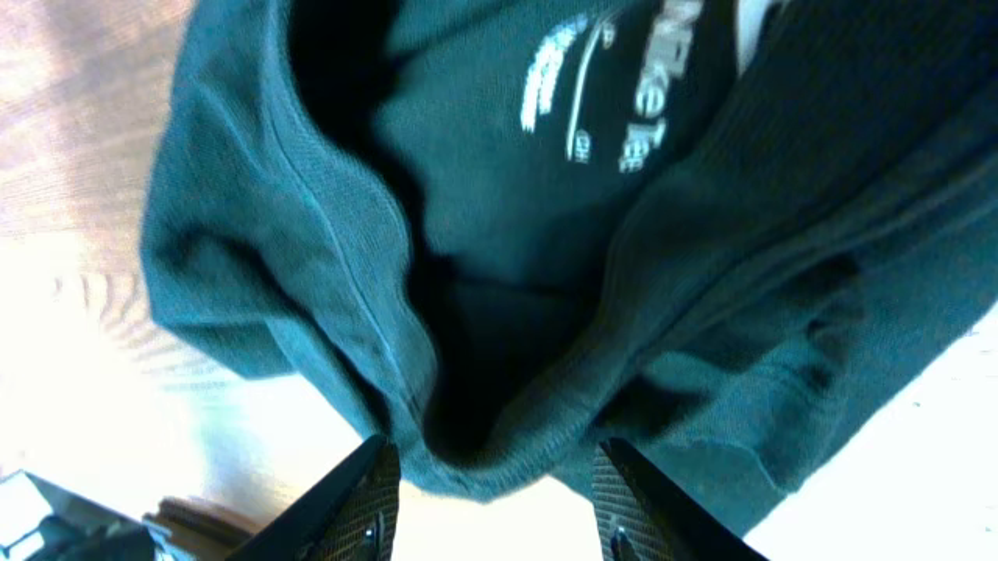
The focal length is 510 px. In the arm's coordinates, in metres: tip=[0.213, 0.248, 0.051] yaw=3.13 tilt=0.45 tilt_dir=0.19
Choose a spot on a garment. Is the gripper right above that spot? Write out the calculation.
Garment: at (566, 231)
Spot straight below the gripper: (529, 404)
Error right in the picture ≈ -0.004 m
Error up in the picture ≈ 0.026 m
Picture right, in the arm's axes = (cos(yaw), sin(yaw)) = (cos(3.13), sin(3.13)) = (-1.000, 0.012)
Picture up, in the arm's axes = (-sin(yaw), cos(yaw)) = (-0.012, -1.000)
Move = error right · picture right + error up · picture up = -0.004 · (-1.000, 0.012) + 0.026 · (-0.012, -1.000) = (0.004, -0.026) m
Goal = tip + move = (0.213, 0.248) + (0.004, -0.026) = (0.217, 0.222) m
Length of the move = √(0.004² + (-0.026)²) = 0.026 m
Lined up (within 0.02 m)? 0.026 ≥ 0.02, so no
